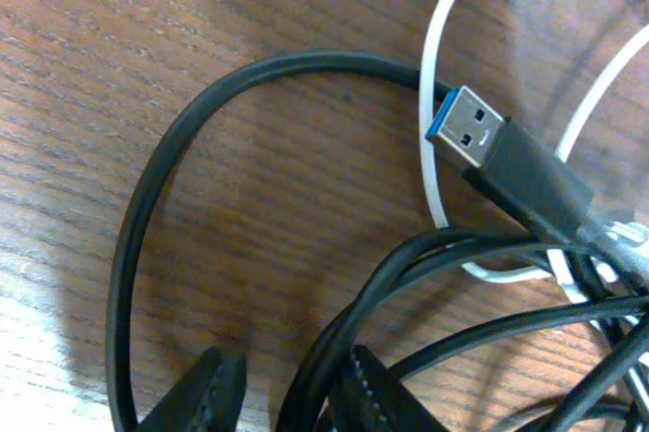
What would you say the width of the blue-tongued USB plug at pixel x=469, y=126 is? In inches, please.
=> 0.5 in
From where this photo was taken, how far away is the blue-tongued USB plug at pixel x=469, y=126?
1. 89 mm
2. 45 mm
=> 1
